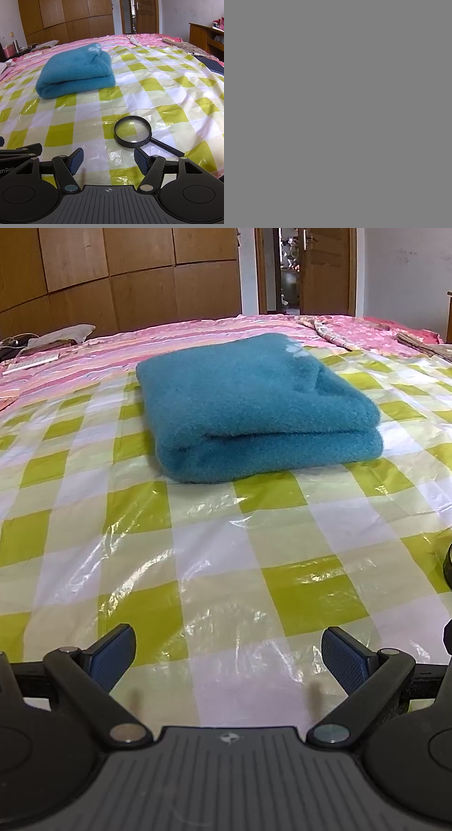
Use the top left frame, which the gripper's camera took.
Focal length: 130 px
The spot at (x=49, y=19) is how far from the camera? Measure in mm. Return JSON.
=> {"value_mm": 1619}
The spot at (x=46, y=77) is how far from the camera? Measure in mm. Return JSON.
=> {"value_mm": 286}
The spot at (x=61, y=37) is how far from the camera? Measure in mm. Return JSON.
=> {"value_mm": 1895}
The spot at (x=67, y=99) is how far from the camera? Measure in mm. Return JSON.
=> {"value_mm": 301}
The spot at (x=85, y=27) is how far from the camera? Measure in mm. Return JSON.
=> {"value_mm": 1877}
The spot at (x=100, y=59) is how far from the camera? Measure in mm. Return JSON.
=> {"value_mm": 324}
